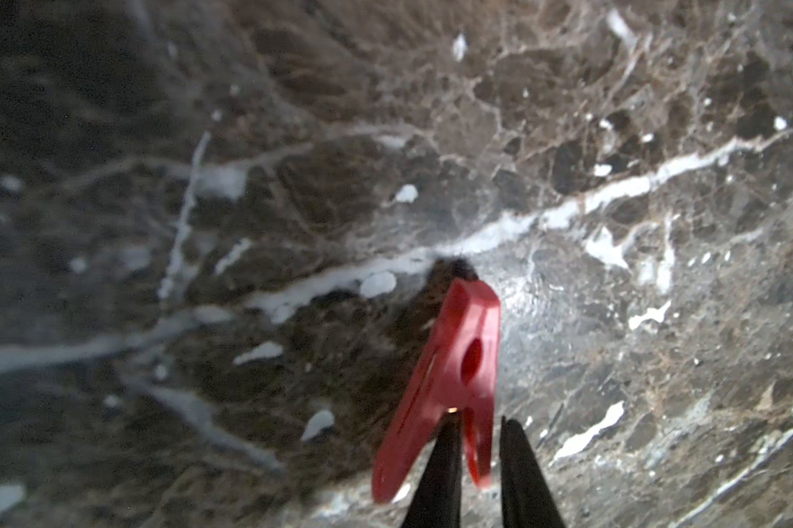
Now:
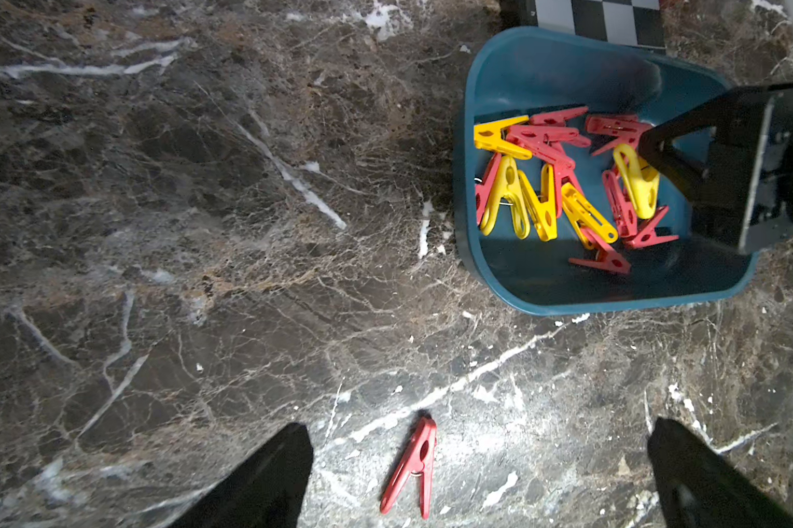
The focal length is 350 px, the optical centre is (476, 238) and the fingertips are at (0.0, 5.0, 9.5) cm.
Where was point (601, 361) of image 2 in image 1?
out of view
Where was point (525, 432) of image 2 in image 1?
[657, 336]
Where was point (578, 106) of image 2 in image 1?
out of view
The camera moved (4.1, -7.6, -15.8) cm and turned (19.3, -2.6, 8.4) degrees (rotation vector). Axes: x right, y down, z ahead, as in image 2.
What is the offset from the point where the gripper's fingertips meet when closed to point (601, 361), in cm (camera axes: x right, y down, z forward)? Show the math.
Match in image 1: out of view, so can't triangulate
Estimated depth ≈ 29.4 cm
Right of the camera ≈ 10.6 cm
Down from the camera ≈ 9.7 cm
Offset = (right, down, depth) - fingertips = (10.6, 9.7, 29.4) - (0.0, 5.0, 9.5) = (10.6, 4.7, 19.9) cm
Would the fingertips close on that exact spot? no
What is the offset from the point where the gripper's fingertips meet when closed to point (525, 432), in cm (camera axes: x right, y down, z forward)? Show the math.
Match in image 1: (657, 336)
Lens distortion: small
Without the rotation = (657, 336) rotated by (-19.3, 2.6, -8.4) degrees = (734, 450)
Disparity in x = 734 - 525 = 209 px
Pixels from centre = 734 - 476 = 258 px
Depth = (focal length · move right - pixels from centre · move ahead) / disparity = (350 · 4.1 - 258 · (-15.8)) / 209 = (1435 - (-4076.4)) / 209 = 5511.4 / 209 = 26.4 cm
Right of the camera ≈ 3.7 cm
Down from the camera ≈ 13.8 cm
Offset = (right, down, depth) - fingertips = (3.7, 13.8, 26.4) - (0.0, 5.0, 9.5) = (3.7, 8.8, 16.9) cm
Would the fingertips close on that exact spot? no
